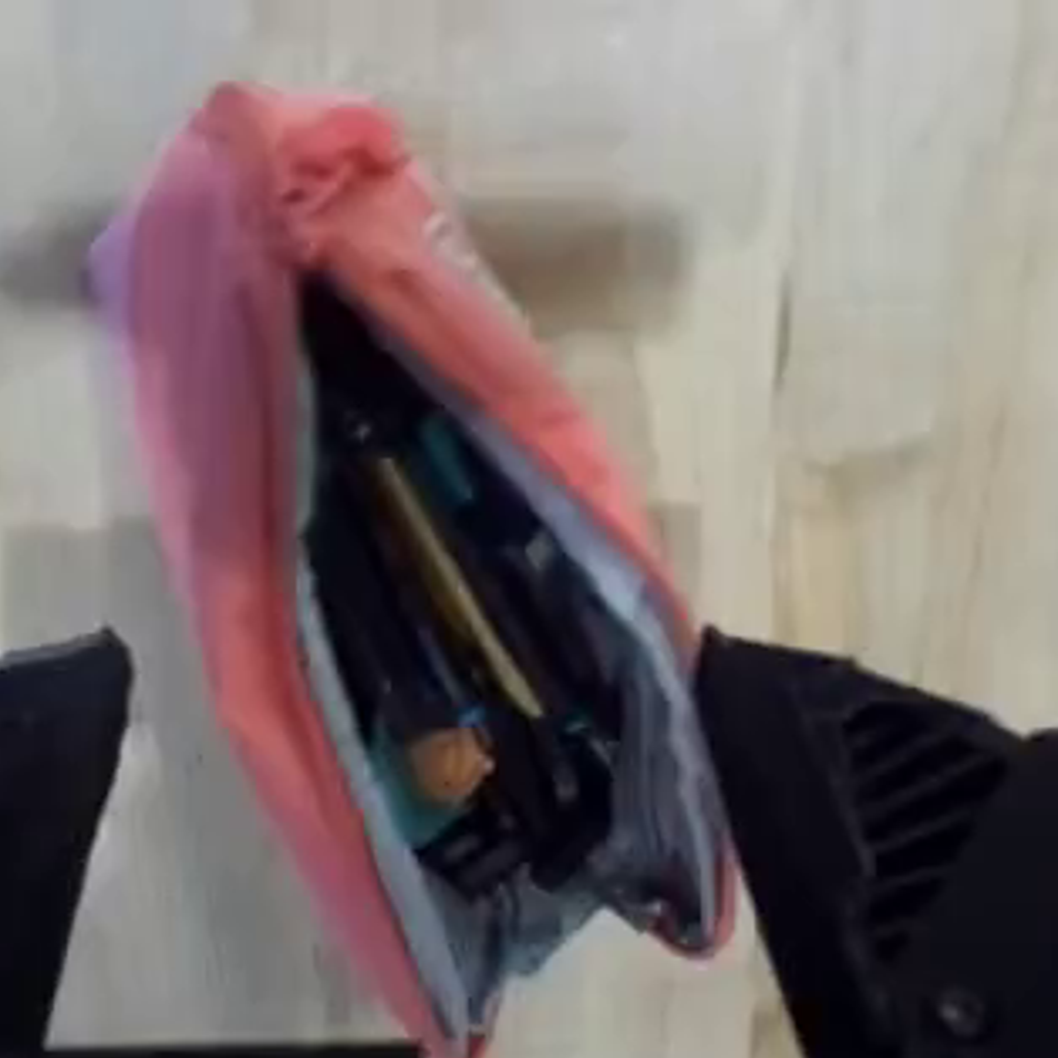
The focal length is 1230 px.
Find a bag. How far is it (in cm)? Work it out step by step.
Location: (439, 618)
Opposite edges: (197, 115), (579, 925)
Span in pixels = sqrt((579 - 197)^2 + (925 - 115)^2) = 896 px
Physical span ≈ 22.0 cm
Depth = focal length * physical span / span in pixels = 1230 * 22.0 / 896 = 30.2 cm
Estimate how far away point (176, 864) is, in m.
0.358
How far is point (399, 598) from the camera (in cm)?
30.2
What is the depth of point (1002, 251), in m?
0.331
